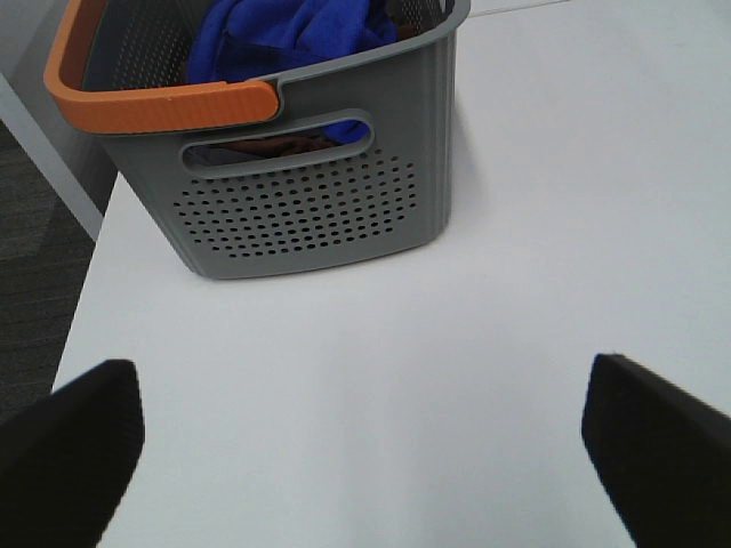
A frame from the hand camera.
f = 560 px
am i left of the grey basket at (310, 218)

nope

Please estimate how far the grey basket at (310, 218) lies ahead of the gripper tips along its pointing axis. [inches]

11.3

